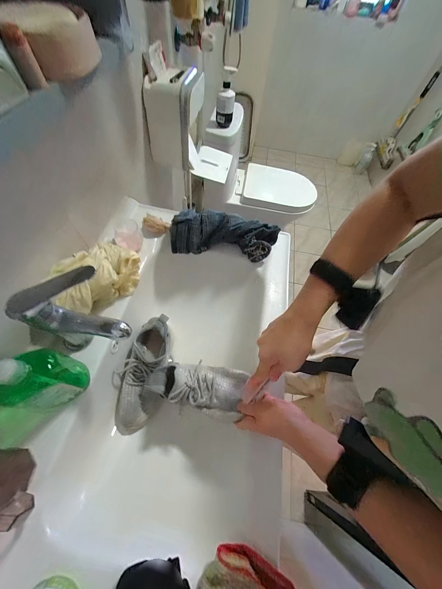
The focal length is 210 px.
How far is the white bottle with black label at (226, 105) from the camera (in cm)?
94.2
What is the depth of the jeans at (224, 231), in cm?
53.3
